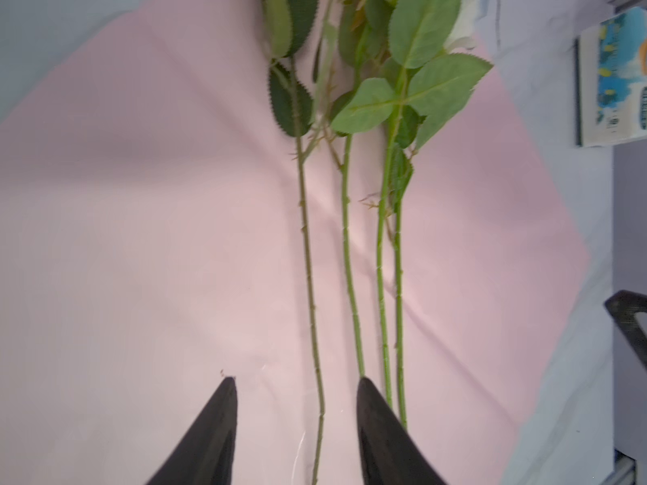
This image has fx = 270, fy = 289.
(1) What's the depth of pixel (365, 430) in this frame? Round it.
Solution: approx. 8 centimetres
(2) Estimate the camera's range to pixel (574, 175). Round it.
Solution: approx. 41 centimetres
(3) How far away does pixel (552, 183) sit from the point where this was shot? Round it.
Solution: approx. 39 centimetres
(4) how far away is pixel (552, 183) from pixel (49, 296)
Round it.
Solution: approx. 53 centimetres
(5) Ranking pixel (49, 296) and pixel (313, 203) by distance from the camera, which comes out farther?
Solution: pixel (313, 203)
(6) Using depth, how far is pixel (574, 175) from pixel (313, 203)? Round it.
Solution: approx. 41 centimetres
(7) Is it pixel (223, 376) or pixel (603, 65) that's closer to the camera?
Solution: pixel (223, 376)
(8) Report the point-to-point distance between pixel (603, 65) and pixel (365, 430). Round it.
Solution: approx. 52 centimetres
